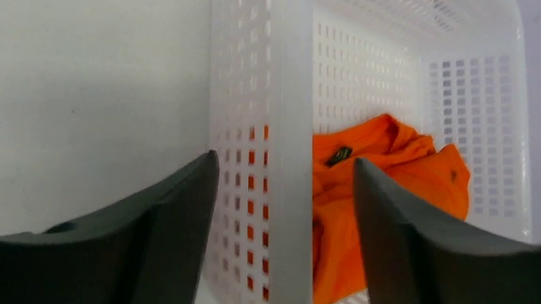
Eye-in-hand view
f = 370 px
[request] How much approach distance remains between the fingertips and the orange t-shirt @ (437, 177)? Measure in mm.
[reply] Approximately 82 mm.
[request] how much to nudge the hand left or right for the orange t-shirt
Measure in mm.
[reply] 123 mm to the right.
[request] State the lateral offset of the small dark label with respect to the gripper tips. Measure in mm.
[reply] 37 mm to the right.
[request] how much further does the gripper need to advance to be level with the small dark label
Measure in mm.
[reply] Approximately 71 mm.
